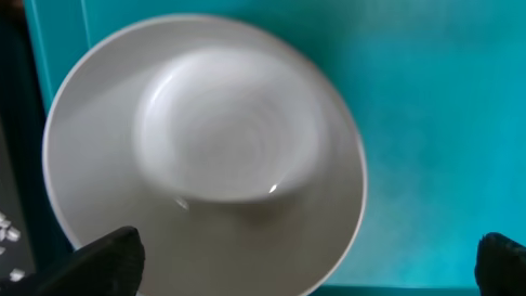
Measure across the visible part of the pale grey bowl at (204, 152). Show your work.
Real span: about 12.2 cm
Edges: (80, 61), (331, 270)
Span in pixels = sqrt((331 - 80)^2 + (270 - 61)^2) = 327 px
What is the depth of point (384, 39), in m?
0.157
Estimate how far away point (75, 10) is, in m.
0.156
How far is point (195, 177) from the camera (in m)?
0.175
